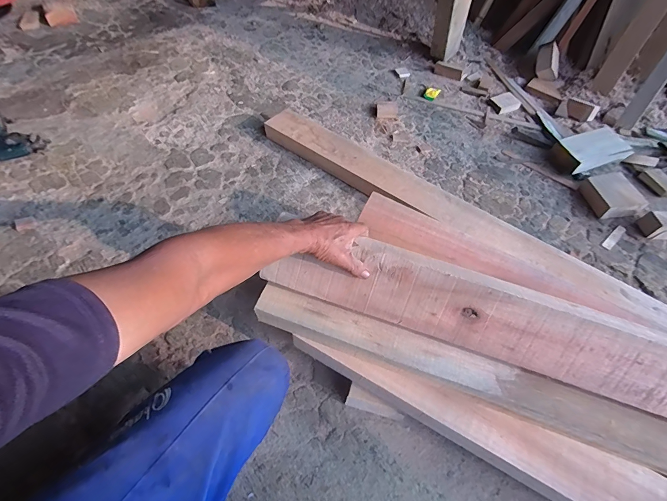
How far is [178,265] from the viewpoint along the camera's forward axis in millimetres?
327

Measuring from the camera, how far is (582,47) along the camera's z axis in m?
1.40

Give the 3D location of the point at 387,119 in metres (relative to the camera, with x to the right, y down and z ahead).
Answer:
(0.206, -0.500, 1.327)

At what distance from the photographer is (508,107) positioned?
1.38 meters

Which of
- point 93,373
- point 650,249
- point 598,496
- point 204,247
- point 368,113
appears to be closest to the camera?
point 93,373

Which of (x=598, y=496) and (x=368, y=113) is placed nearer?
(x=598, y=496)

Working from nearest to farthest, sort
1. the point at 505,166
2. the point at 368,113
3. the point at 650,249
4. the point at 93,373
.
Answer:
the point at 93,373, the point at 650,249, the point at 505,166, the point at 368,113

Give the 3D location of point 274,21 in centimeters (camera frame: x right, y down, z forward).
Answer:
(-30.0, -116.7, 176.9)

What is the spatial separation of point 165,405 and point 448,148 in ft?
3.84

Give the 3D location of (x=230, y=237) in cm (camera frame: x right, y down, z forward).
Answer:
(-11.6, -1.5, 39.2)

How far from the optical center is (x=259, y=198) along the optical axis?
107.1 cm

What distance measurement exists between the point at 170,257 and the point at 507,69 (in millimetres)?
1705

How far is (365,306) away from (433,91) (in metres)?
1.17

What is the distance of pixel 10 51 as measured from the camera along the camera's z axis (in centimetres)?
145.2

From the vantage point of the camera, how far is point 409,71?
5.044 ft

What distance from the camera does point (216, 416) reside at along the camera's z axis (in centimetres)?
46.2

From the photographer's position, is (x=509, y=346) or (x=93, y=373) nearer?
(x=93, y=373)

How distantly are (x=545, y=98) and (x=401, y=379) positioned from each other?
1.34m

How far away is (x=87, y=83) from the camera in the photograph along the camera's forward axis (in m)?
1.34

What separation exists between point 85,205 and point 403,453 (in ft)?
3.55

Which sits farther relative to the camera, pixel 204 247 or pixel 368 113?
pixel 368 113

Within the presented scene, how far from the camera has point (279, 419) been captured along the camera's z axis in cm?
71.2

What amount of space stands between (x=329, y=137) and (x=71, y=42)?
4.160 feet
